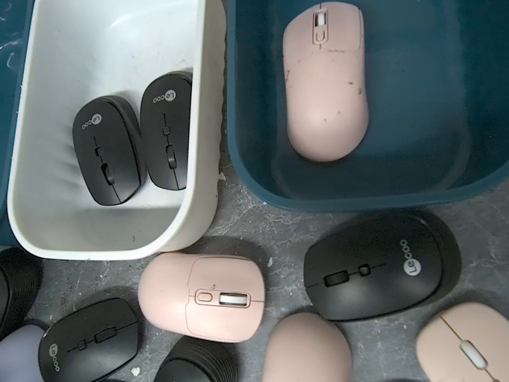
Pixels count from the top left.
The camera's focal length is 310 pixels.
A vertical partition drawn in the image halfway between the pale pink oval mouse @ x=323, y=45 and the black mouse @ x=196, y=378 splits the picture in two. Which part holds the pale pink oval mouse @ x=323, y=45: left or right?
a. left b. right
b

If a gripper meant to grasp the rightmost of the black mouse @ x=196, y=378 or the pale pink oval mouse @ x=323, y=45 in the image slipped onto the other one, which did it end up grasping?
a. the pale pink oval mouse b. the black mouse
b

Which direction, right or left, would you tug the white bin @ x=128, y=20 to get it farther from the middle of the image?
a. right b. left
b

